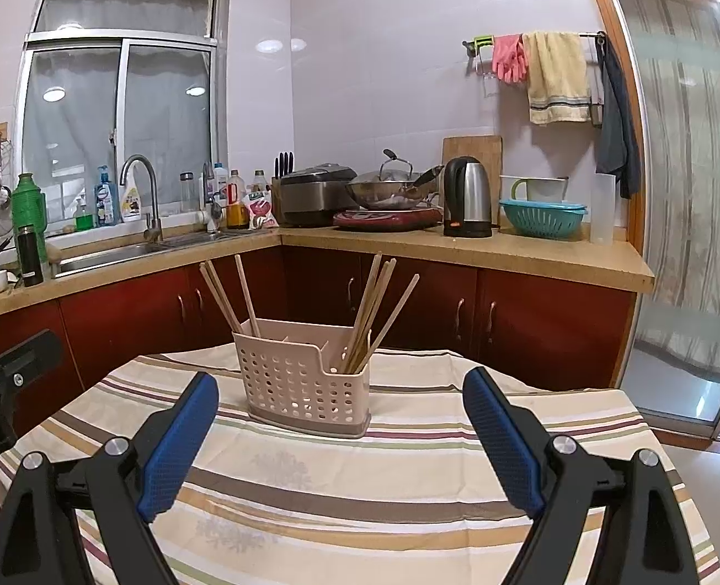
Please identify which of the caddy at pixel (305, 386) and the point at (531, 488) is nearest the camera.
the point at (531, 488)

How far from the point at (187, 246) is the caddy at pixel (305, 386)?
around 79.1 centimeters

Okay, how far behind the point at (229, 510) does the point at (187, 246) sit?
around 68.2 centimeters

Which of the point at (202, 121) and the point at (528, 328) is at the greater distance from the camera?
the point at (202, 121)

Need depth of the point at (346, 147) from the camera.
around 160.9 centimeters

